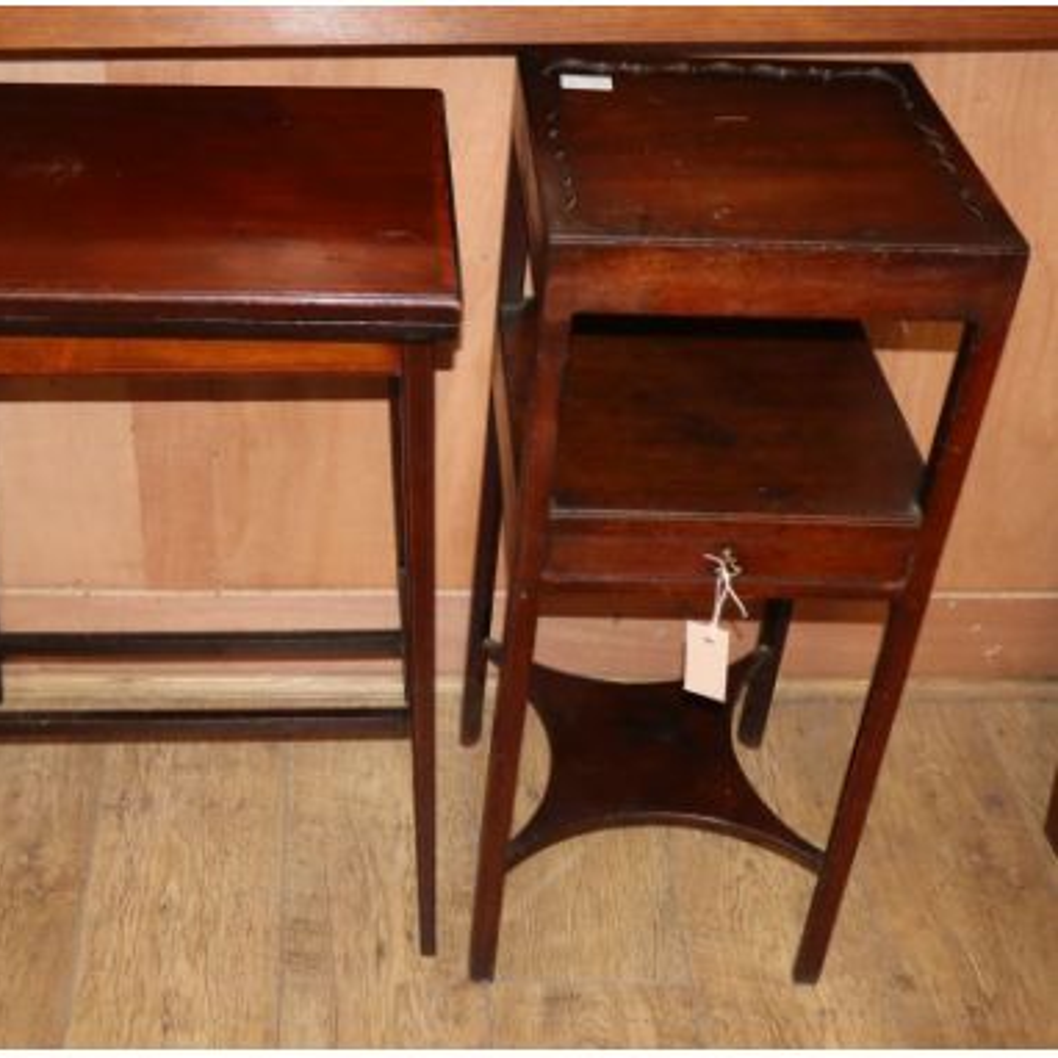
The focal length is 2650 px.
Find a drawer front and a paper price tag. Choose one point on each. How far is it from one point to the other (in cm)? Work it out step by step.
Drawer front: pixel (749, 549), depth ≈ 221.3 cm
Paper price tag: pixel (704, 660), depth ≈ 231.8 cm
Difference in the image plane ≈ 10.1 cm
Depth difference = 231.8 - 221.3 = 10.5 cm
Distance = √(difference in the image plane² + depth difference²) = √(10.1² + 10.5²) = 14.6 cm
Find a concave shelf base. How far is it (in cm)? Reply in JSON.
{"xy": [646, 765], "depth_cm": 263.9}
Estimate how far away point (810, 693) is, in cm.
289.3
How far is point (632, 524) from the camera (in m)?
2.20
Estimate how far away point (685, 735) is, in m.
2.68
